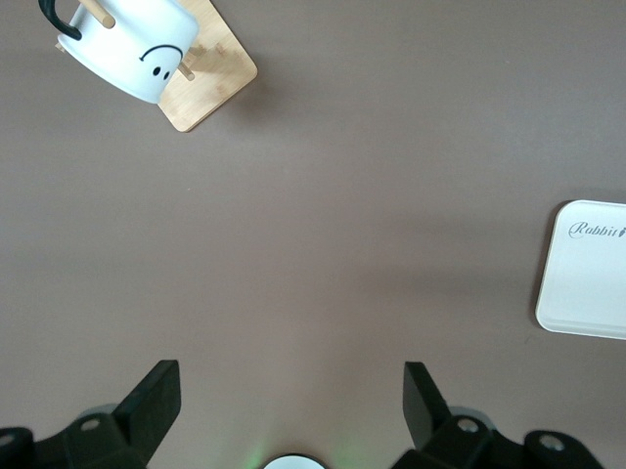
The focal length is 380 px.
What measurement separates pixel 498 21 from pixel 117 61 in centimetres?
52.8

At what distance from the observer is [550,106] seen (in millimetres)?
576

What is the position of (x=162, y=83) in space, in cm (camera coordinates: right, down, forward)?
(-15.0, -15.2, 36.9)

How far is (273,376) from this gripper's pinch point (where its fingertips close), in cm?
55.7

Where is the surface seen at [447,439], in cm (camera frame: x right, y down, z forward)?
(3.4, 5.3, 9.9)

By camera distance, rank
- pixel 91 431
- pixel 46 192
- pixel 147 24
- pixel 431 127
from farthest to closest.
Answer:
pixel 46 192
pixel 431 127
pixel 147 24
pixel 91 431

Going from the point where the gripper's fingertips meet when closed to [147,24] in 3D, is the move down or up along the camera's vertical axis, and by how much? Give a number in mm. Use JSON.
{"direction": "up", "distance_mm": 243}

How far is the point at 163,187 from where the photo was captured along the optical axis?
63.5 centimetres

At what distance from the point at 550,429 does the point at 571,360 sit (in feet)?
0.449

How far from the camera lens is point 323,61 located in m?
0.584

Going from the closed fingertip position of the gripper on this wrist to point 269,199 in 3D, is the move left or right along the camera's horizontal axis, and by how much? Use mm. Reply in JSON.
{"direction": "left", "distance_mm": 67}

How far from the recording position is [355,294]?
64.8 centimetres

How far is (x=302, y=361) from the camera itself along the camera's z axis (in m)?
0.676

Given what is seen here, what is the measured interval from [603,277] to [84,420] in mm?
738

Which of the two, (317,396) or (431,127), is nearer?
(431,127)

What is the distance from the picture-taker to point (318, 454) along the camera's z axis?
710 millimetres

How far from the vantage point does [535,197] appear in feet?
1.973

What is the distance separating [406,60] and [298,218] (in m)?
0.297

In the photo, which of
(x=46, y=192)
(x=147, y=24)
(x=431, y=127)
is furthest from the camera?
(x=46, y=192)

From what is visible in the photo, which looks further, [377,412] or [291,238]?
[377,412]

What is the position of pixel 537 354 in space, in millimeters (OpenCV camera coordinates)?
(381, 199, 648)

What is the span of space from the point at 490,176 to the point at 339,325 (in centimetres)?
34.9

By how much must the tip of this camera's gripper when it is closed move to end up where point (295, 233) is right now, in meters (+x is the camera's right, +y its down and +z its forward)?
(-0.023, -0.072, 0.471)

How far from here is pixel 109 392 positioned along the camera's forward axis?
2.332ft

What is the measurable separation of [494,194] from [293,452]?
58.7cm

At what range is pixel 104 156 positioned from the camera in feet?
2.071

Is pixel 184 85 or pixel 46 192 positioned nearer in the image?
pixel 184 85
